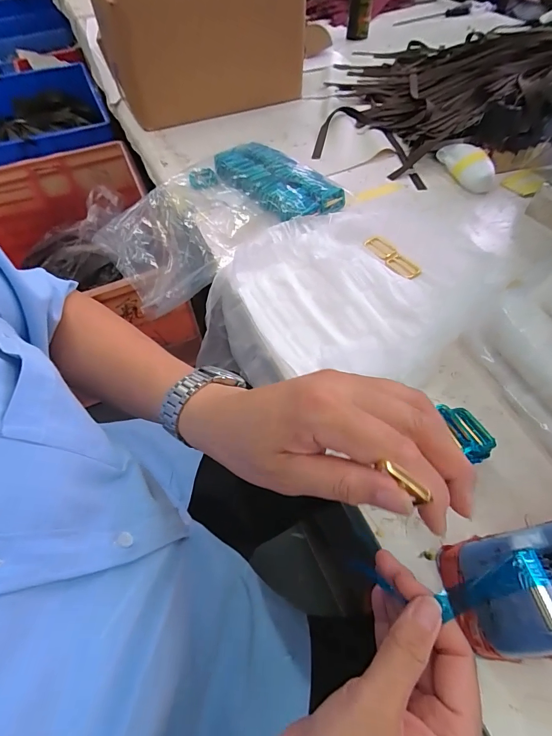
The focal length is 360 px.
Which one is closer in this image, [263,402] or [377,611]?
[263,402]

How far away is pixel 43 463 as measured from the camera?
0.638ft

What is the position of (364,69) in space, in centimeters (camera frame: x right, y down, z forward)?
(22.9, -77.2, 93.2)

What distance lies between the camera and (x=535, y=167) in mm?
617

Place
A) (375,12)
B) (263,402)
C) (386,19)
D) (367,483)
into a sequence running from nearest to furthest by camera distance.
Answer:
1. (367,483)
2. (263,402)
3. (386,19)
4. (375,12)

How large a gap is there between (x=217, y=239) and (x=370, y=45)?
101.9 centimetres

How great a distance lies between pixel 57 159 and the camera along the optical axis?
4.506ft

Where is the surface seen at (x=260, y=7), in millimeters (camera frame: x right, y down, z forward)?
(-33, -781, 781)

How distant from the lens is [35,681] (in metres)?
0.165

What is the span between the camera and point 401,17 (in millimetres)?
1164

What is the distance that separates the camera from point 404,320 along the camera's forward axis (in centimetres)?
42.9

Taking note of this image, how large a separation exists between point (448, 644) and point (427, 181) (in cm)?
65.9

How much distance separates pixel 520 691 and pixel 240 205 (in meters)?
0.626

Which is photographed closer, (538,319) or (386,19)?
(538,319)

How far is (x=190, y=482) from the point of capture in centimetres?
41.6

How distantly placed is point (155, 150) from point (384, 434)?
762mm

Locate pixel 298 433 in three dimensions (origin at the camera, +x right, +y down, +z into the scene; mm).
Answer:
(12, 36, 196)

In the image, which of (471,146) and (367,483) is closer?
(367,483)

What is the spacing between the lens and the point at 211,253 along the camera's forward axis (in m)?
0.528

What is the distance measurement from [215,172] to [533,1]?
2401 mm

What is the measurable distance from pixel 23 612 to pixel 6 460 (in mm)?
72

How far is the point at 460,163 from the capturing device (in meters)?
0.606

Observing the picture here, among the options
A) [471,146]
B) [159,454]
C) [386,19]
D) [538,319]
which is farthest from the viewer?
[386,19]
